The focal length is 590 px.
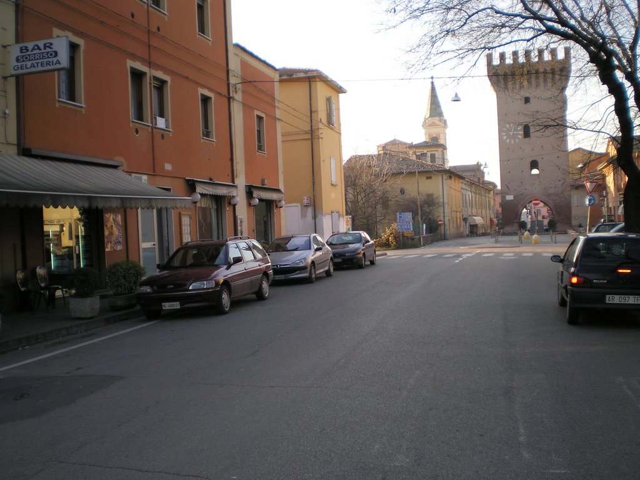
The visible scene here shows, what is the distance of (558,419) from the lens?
16.5ft

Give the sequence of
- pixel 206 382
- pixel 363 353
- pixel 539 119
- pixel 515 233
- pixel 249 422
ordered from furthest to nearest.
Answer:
pixel 515 233
pixel 539 119
pixel 363 353
pixel 206 382
pixel 249 422

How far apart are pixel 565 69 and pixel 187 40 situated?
12183mm

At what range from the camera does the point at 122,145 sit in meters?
16.4

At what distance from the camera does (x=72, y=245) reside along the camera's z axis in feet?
48.4

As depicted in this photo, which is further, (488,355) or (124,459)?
(488,355)

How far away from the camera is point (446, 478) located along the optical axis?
154 inches

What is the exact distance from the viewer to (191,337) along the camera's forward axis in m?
9.70

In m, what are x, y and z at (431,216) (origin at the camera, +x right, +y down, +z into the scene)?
(13.02, -2.73, 68.31)

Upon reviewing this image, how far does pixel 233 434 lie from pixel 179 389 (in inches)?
68.3

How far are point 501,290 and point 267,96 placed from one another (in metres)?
16.3

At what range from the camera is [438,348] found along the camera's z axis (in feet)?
26.3

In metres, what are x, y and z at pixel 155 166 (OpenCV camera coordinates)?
(-5.03, -2.25, 17.97)

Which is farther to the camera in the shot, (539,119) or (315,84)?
(315,84)

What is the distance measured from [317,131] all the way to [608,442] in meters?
31.2

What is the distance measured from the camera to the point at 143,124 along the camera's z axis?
57.1 feet

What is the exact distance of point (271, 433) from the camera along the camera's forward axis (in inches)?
190

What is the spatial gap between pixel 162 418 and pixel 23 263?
9129mm

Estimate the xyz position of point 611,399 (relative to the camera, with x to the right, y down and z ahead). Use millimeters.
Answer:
(2780, 1516, 5582)

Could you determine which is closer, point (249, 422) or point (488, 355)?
point (249, 422)

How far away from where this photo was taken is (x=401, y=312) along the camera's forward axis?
11359 millimetres

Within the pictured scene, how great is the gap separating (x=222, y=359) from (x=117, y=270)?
6.05 meters

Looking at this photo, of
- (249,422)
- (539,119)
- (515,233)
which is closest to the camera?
(249,422)
